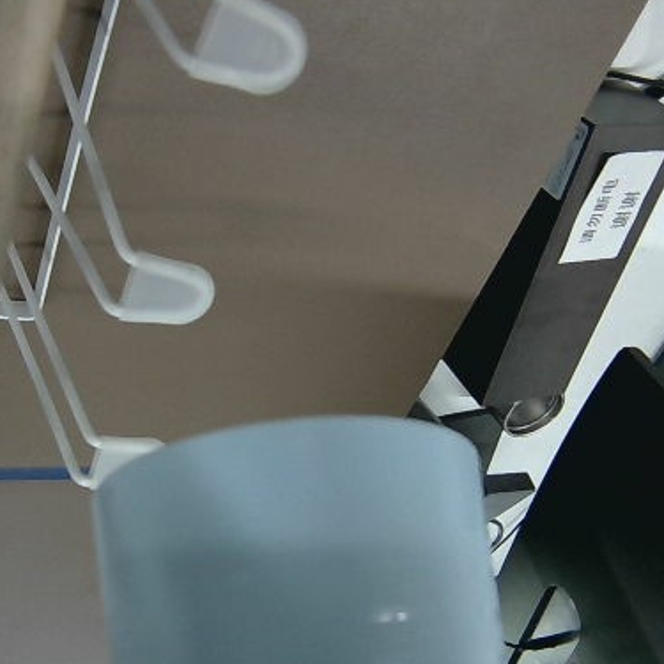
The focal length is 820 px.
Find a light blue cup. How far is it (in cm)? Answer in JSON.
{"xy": [303, 597], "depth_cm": 11.7}
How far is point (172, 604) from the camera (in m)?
0.123
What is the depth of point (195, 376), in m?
0.456
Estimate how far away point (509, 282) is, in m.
0.567
